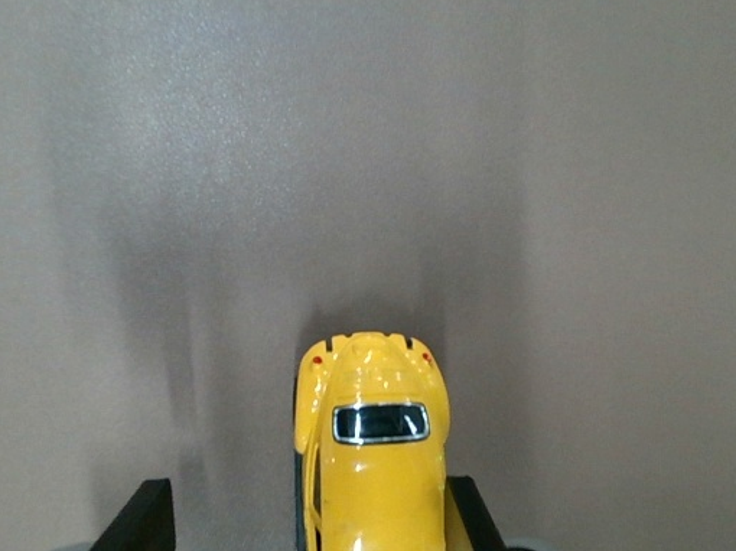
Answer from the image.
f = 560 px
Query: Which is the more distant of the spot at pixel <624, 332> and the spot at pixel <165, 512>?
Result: spot at pixel <624, 332>
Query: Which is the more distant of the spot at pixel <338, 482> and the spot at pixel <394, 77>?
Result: spot at pixel <394, 77>
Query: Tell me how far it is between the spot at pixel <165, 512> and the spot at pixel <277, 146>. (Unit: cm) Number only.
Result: 11.1
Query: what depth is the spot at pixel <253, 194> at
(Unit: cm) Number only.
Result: 17.6
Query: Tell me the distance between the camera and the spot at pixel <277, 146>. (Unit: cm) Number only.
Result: 17.6
